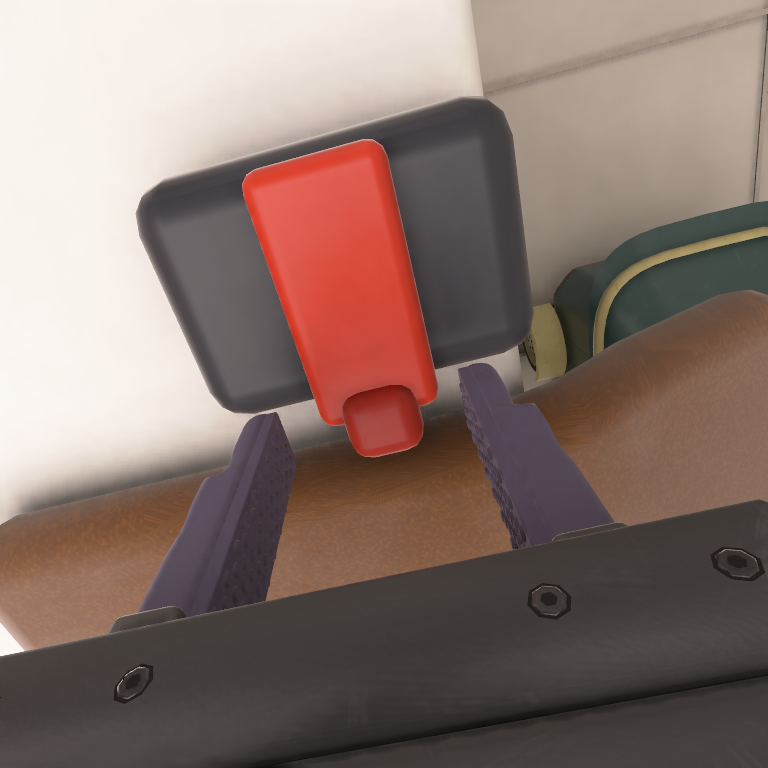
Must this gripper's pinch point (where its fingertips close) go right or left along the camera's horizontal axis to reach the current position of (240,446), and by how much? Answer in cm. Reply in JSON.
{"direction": "left", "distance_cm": 3.6}

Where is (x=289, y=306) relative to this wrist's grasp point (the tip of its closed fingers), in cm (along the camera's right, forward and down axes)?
(-2.7, 0.5, -3.5)

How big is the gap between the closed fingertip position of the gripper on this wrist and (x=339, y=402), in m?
0.024

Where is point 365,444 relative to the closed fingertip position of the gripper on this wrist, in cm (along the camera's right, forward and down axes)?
(-0.3, 2.2, 1.1)

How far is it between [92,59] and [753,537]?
23.6 centimetres

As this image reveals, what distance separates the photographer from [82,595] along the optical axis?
230mm

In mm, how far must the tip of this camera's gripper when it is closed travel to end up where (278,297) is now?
53

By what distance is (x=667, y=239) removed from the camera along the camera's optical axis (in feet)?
2.294

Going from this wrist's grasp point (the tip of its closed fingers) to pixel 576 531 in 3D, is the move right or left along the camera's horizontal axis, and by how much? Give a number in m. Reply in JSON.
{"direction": "right", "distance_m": 0.034}

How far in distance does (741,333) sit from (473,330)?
0.560 ft

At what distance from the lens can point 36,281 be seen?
0.212 m

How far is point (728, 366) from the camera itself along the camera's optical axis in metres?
0.249

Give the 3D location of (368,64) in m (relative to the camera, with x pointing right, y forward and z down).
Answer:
(-0.006, 0.183, -0.120)

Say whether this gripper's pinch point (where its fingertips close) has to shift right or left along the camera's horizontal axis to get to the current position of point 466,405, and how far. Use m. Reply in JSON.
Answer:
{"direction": "right", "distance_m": 0.026}

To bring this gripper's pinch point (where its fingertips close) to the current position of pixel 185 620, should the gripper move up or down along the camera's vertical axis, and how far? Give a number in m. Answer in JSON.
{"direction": "down", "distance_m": 0.022}

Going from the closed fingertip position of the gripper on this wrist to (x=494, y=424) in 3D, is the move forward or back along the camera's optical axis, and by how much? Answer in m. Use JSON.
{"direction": "back", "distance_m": 0.038}

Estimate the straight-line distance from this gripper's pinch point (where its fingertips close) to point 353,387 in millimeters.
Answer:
21

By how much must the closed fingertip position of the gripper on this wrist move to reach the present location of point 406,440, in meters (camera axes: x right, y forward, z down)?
(0.011, 0.022, 0.010)

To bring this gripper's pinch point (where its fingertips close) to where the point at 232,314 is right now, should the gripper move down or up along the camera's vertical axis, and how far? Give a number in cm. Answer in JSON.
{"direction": "up", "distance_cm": 3.4}

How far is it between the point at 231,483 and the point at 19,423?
0.619ft
